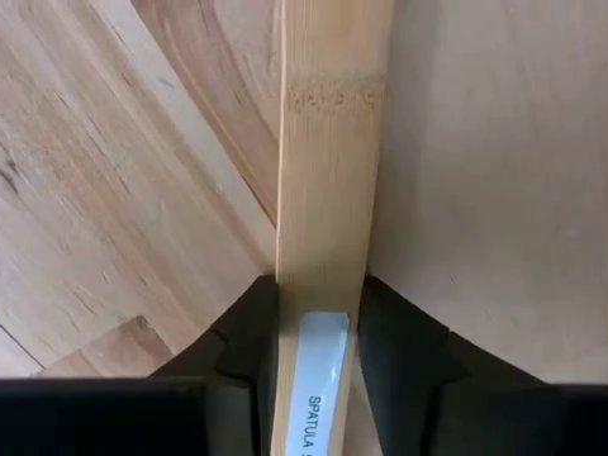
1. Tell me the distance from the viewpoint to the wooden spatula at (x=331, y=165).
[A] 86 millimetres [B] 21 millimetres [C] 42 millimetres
A
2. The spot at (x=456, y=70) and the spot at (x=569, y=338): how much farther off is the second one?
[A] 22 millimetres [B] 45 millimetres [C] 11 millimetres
A
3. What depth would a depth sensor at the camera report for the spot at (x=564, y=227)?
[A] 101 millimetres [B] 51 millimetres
A
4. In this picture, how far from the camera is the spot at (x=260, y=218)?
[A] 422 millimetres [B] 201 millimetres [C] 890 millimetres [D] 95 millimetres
D
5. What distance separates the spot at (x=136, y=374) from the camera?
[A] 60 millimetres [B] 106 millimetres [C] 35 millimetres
B
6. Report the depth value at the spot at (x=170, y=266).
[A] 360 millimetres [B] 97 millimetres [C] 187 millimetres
B
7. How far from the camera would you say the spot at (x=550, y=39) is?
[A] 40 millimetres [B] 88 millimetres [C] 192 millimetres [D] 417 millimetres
B
